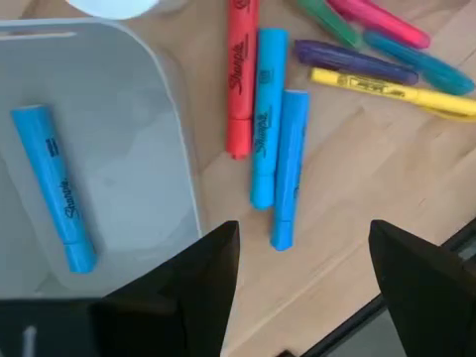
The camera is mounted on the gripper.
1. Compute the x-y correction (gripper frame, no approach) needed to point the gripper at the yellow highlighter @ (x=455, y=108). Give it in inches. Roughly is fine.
right by 5 in; up by 1 in
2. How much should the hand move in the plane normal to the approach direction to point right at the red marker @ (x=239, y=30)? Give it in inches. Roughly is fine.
left by 1 in; up by 3 in
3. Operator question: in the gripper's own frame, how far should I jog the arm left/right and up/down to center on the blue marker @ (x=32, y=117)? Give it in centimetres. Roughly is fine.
left by 16 cm; up by 3 cm
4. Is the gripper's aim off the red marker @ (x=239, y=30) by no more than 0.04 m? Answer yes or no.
no
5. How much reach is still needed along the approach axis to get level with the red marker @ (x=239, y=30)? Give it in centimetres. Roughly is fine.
11 cm
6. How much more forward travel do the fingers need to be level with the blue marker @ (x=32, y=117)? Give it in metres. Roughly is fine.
0.09 m
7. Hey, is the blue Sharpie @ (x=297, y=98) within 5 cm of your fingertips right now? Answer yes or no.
no
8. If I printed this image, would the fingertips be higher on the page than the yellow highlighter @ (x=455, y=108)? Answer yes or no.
no
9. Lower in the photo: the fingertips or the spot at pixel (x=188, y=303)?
the spot at pixel (x=188, y=303)
